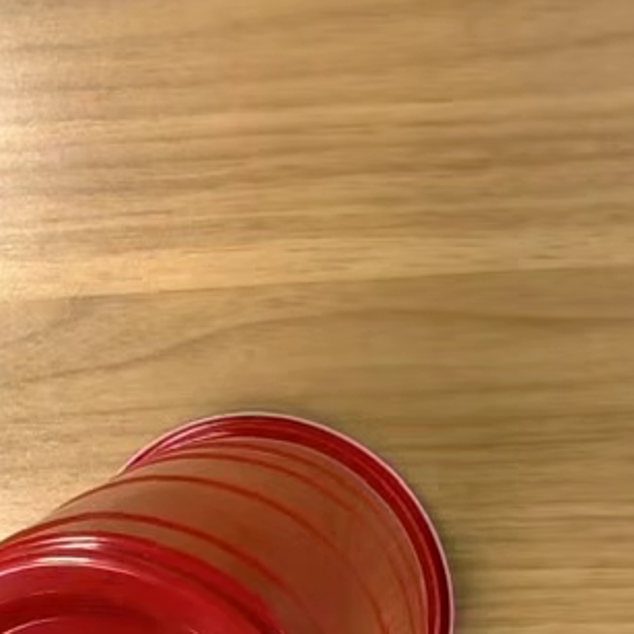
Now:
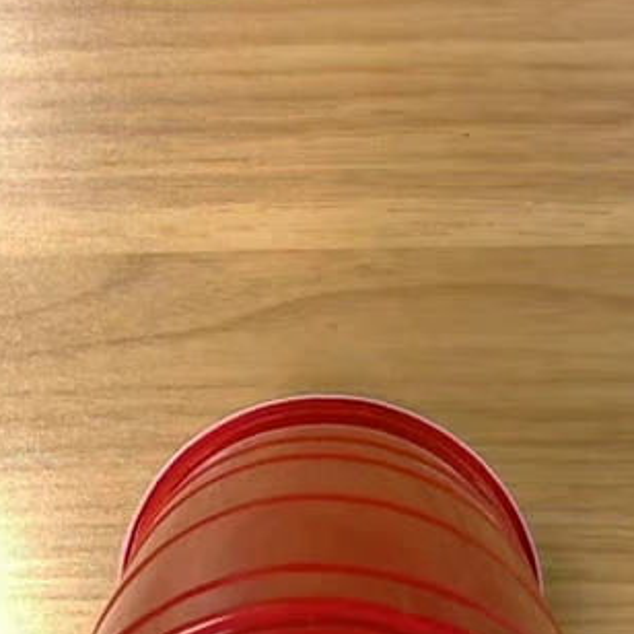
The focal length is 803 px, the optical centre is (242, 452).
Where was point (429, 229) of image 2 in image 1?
[329, 266]
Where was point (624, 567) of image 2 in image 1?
[517, 554]
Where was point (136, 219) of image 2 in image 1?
[77, 267]
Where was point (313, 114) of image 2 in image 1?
[225, 171]
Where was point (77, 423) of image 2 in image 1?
[31, 446]
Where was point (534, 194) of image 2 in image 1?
[417, 232]
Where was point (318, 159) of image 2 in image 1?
[230, 210]
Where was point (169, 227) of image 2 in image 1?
[105, 273]
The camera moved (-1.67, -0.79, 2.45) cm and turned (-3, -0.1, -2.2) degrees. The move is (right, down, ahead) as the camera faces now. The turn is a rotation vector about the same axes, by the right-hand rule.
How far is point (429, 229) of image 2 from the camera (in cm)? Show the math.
Same point in image 1: (329, 266)
Lens distortion: small
With the camera's turn undone = (329, 266) rotated by (3, 0.1, 2.2) degrees = (340, 225)
Disparity in x = 340 − 429 = -89 px
Pixels from centre = 340 − 242 = 98 px
Depth = (focal length × move right − pixels from centre × move ahead) / disparity = (803 × (-1.67) − 98 × 2.45) / (-89) = (-1341.01 − 240.1) / (-89) = -1581.11 / (-89) = 17.8 cm
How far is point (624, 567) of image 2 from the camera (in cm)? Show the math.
Same point in image 1: (517, 554)
Lens distortion: small
With the camera's turn undone = (517, 554) rotated by (3, 0.1, 2.2) degrees = (514, 522)
Disparity in x = 514 − 624 = -110 px
Pixels from centre = 514 − 242 = 272 px
Depth = (focal length × move right − pixels from centre × move ahead) / disparity = (803 × (-1.67) − 272 × 2.45) / (-110) = (-1341.01 − 666.4) / (-110) = -2007.41 / (-110) = 18.2 cm
